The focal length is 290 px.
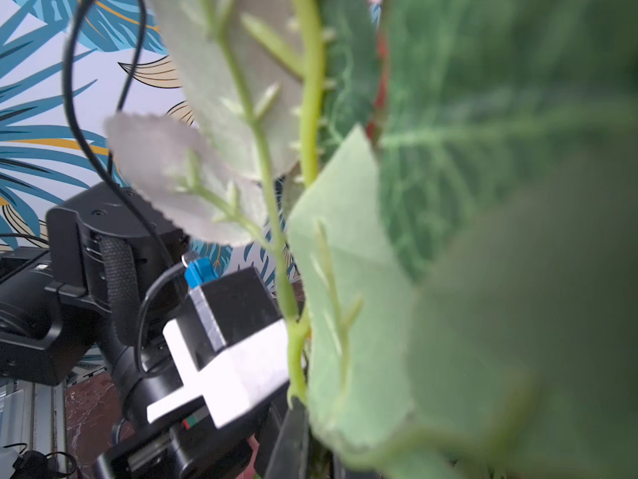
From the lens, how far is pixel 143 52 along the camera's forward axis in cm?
53.0

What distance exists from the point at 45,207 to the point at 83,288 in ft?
1.671

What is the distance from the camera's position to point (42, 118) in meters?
0.485

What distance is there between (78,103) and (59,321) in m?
0.488

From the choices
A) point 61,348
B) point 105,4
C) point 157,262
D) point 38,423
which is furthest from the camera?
point 38,423

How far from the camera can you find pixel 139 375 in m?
0.177

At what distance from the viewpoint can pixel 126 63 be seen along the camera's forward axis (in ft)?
1.712

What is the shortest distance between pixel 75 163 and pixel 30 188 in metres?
0.081

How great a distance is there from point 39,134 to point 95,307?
1.631 ft

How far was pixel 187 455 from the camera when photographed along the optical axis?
5.53 inches

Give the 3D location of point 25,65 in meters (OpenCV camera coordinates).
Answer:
(-0.458, -0.253, 0.449)

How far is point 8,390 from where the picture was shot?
601mm

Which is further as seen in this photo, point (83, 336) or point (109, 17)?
point (109, 17)

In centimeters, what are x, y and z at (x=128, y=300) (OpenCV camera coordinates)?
(-11.2, 3.3, 17.1)

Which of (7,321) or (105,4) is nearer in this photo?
(7,321)

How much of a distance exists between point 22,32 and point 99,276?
517mm

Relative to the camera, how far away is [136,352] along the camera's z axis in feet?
0.580

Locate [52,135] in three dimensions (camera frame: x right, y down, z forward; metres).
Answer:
(-0.462, -0.168, 0.502)

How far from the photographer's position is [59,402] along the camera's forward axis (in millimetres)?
589

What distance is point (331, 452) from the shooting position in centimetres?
7.4

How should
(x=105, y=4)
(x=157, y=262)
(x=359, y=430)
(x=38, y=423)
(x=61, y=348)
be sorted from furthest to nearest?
(x=38, y=423) → (x=105, y=4) → (x=61, y=348) → (x=157, y=262) → (x=359, y=430)
